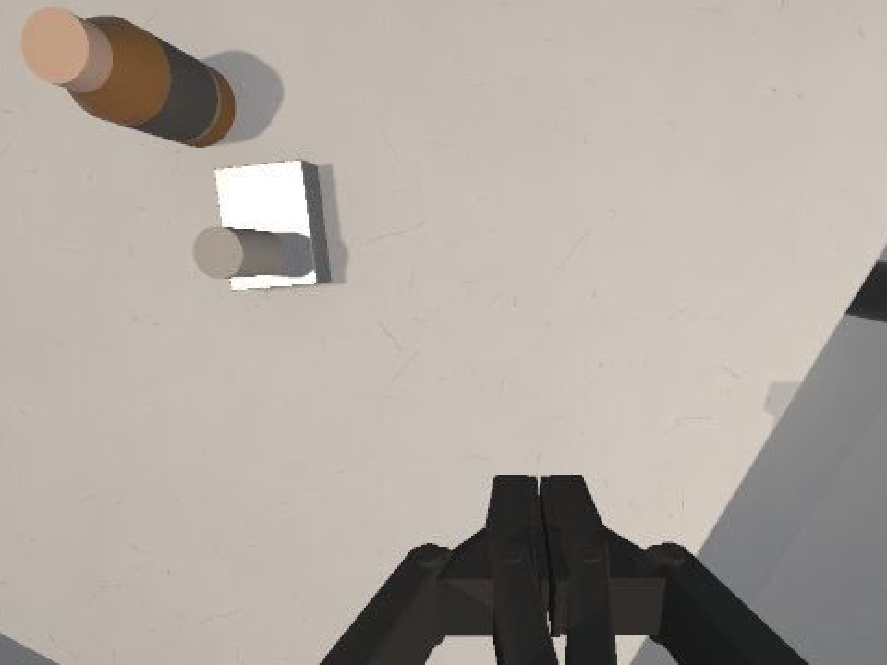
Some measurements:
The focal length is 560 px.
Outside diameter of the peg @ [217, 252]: 25mm
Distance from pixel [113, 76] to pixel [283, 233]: 100mm
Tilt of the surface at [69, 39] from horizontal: 0 degrees
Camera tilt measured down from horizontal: 77 degrees
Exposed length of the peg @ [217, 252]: 44mm
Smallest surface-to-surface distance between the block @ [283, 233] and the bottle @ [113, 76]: 21mm
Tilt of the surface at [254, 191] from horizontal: 0 degrees
